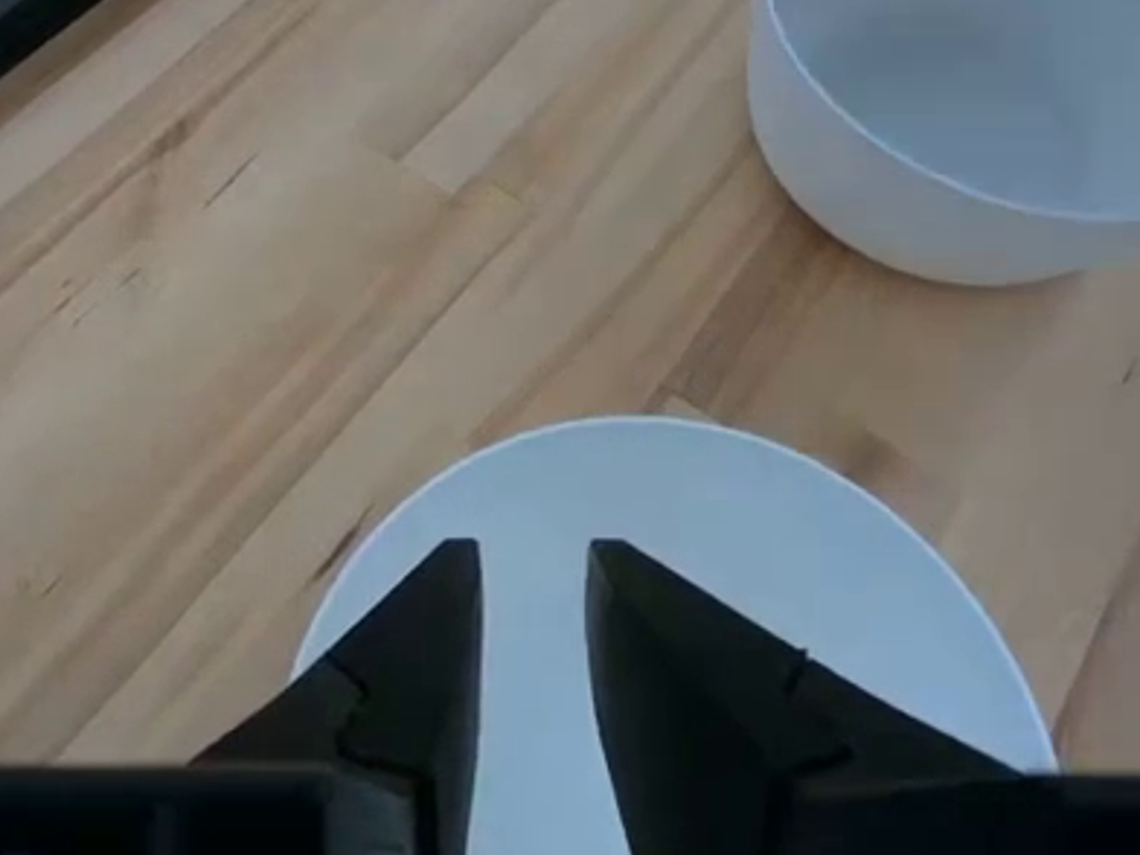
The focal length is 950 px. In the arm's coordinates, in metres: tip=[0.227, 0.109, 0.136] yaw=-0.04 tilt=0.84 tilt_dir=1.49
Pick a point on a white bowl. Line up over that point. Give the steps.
White bowl: pixel (1007, 114)
Going straight down, the gripper lands at: (469, 776)
Error right in the picture ≈ 0.191 m
Error up in the picture ≈ 0.221 m
Picture right, in the arm's axes = (cos(yaw), sin(yaw)) = (cos(-0.04), sin(-0.04)) = (0.999, -0.040)
Picture up, in the arm's axes = (-sin(yaw), cos(yaw)) = (0.040, 0.999)
Move = error right · picture right + error up · picture up = 0.191 · (0.999, -0.040) + 0.221 · (0.040, 0.999) = (0.200, 0.213) m
New position = tip + move = (0.227, 0.109) + (0.200, 0.213) = (0.427, 0.322) m
Length of the move = √(0.200² + 0.213²) = 0.292 m
Lined up already (within 0.02 m)? 0.292 ≥ 0.02, so no
